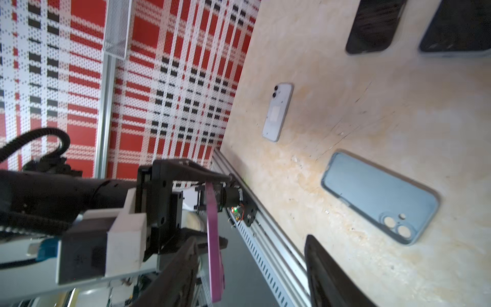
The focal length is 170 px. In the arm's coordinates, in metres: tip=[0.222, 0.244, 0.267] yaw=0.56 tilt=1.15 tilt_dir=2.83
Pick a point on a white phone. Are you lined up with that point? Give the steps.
White phone: at (283, 88)
Going straight down, the gripper lands at: (401, 222)
Gap right in the image ≈ -0.178 m
Gap up in the image ≈ 0.303 m
Image right, in the arm's axes = (cos(yaw), sin(yaw)) = (cos(0.56), sin(0.56)) = (0.847, 0.531)
Image up, in the arm's axes = (-sin(yaw), cos(yaw)) = (-0.531, 0.847)
Move = gap right * image right + gap up * image up = -0.178 * (0.847, 0.531) + 0.303 * (-0.531, 0.847) = (-0.312, 0.162) m
New position = tip + move = (0.222, 0.244) + (-0.312, 0.162) = (-0.090, 0.406) m
Distance to move = sqrt((-0.312)^2 + 0.162^2) = 0.352 m
Lined up (within 0.02 m)? 0.352 >= 0.02, so no
